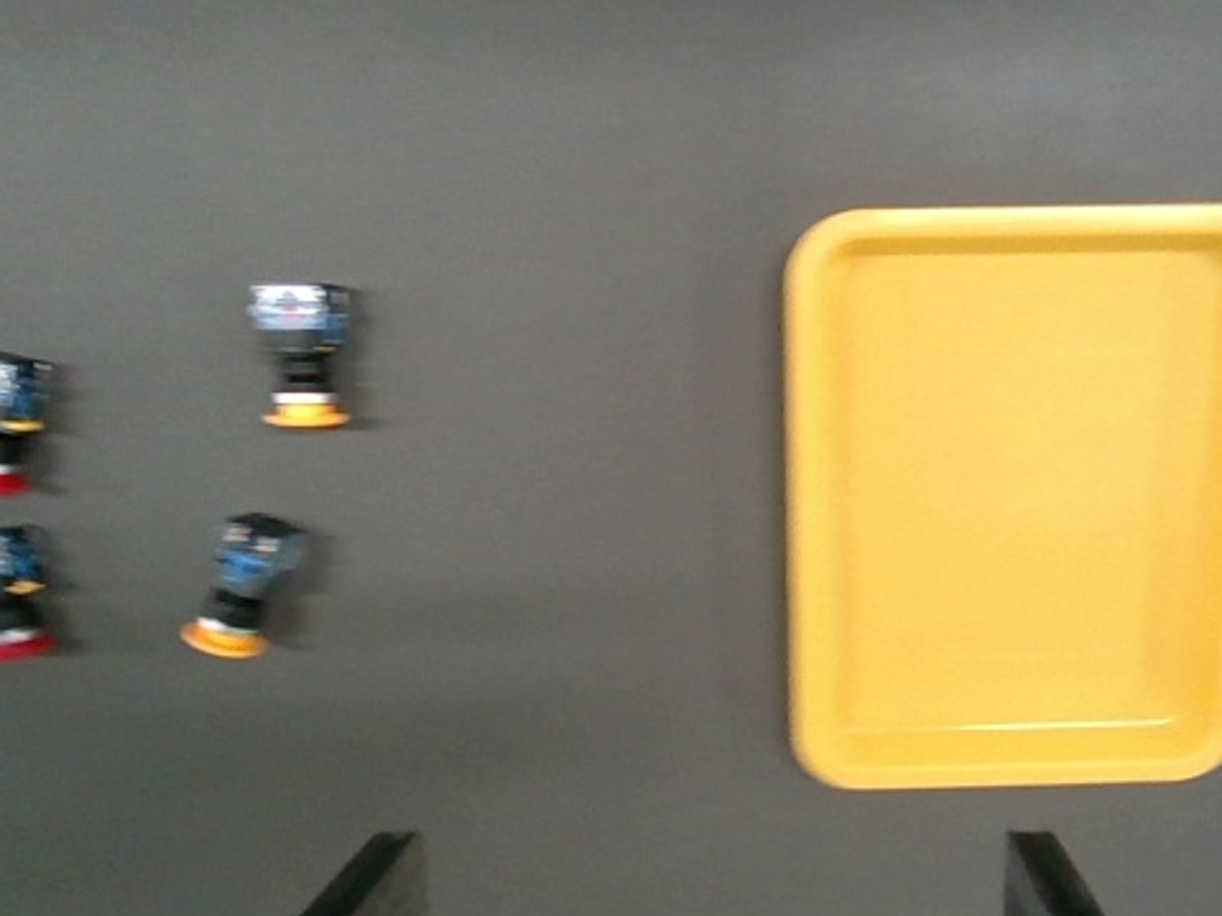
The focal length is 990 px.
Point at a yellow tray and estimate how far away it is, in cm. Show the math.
Position in the image: (820, 491)
Edges: (1036, 206), (1044, 783)
Apparent span = √((1044 - 1036)² + (783 - 206)²) = 577 px
Actual span ≈ 33.7 cm
Depth = focal length · actual span / apparent span = 990 · 33.7 / 577 = 57.8 cm
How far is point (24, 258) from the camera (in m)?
0.547
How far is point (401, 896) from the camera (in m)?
0.142
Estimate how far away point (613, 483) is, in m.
0.577
